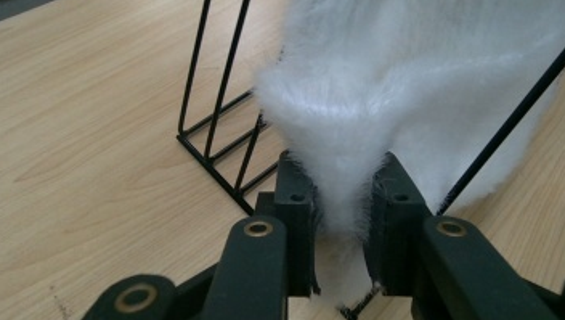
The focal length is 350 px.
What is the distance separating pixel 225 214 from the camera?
21.2 centimetres

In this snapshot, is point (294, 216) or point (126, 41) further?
point (126, 41)

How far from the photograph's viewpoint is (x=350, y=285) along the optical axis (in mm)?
127

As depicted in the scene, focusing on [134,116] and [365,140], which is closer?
[365,140]

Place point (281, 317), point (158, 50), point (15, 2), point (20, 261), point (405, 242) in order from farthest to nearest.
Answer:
1. point (15, 2)
2. point (158, 50)
3. point (20, 261)
4. point (405, 242)
5. point (281, 317)

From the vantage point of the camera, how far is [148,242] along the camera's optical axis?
20.4 cm

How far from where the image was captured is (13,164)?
0.772 ft

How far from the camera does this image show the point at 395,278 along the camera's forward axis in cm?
8.1

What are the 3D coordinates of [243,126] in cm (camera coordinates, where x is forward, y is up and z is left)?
(24.9, 2.4, 2.7)

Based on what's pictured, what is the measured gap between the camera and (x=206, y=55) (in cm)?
29.3

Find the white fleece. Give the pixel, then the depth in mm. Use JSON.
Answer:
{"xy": [408, 82], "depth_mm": 102}

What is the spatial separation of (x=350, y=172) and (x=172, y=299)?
0.171 feet

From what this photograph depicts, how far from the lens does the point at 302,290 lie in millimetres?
81

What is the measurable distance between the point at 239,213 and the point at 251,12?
0.673 feet

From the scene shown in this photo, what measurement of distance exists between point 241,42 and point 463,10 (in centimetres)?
22.6

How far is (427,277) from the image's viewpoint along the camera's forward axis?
0.071m

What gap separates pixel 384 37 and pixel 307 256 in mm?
66

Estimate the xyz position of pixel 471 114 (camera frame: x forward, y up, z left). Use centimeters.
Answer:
(12.0, 1.6, -6.7)
